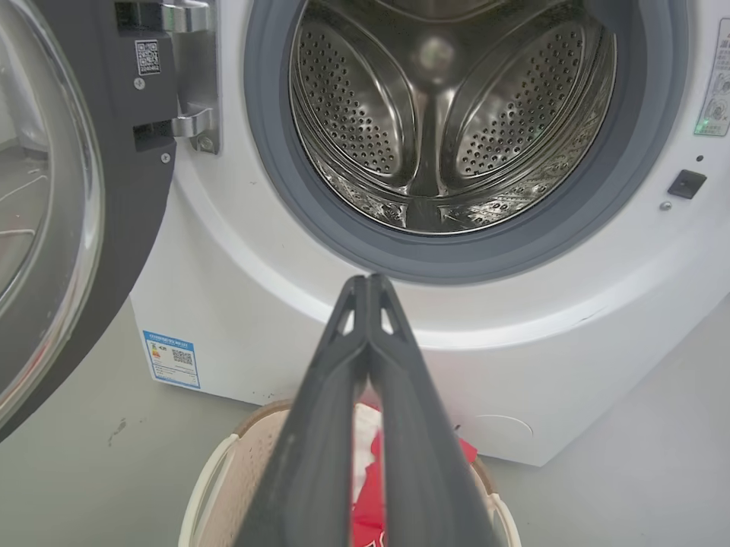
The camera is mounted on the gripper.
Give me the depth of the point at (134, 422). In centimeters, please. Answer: 55.3 cm.
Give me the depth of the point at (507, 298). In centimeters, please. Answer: 40.6 cm.
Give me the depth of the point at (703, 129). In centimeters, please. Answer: 27.6 cm.
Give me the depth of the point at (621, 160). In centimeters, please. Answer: 30.0 cm.
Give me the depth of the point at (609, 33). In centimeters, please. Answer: 29.0 cm.
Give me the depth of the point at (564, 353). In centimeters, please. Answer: 41.6 cm.
